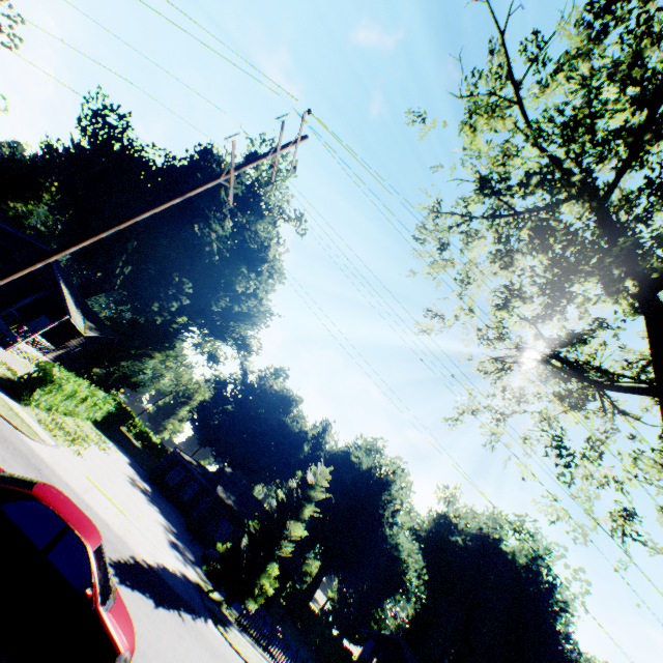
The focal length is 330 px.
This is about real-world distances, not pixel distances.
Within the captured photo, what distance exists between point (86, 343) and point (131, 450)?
44.8 ft

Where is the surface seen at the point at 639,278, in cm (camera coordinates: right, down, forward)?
(740, -128, 796)

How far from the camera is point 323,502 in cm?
4053

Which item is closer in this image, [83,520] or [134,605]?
[83,520]

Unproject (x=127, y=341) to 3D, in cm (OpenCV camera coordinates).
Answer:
(-2366, 114, 3853)

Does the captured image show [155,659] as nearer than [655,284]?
No

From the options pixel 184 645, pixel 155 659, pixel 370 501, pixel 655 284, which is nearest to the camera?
pixel 655 284

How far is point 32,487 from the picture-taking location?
20.5 feet

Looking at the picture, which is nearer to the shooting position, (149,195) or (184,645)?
(184,645)

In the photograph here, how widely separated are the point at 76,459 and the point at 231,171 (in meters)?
17.3

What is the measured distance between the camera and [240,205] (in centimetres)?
3491

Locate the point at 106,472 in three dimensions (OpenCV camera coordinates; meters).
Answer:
(-13.70, 8.60, 20.16)

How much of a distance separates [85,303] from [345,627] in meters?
64.3

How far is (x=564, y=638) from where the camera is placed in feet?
176

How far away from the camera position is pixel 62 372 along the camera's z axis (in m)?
18.0

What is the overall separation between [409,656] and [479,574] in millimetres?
23707

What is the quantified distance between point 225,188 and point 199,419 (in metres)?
38.6

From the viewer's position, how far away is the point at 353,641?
5616cm

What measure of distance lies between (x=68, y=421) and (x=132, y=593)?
17.2 metres

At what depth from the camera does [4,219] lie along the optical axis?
33.6 meters

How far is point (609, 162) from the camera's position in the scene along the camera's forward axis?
9.83 metres

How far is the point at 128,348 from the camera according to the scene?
3897 centimetres

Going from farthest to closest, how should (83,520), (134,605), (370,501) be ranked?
1. (370,501)
2. (134,605)
3. (83,520)
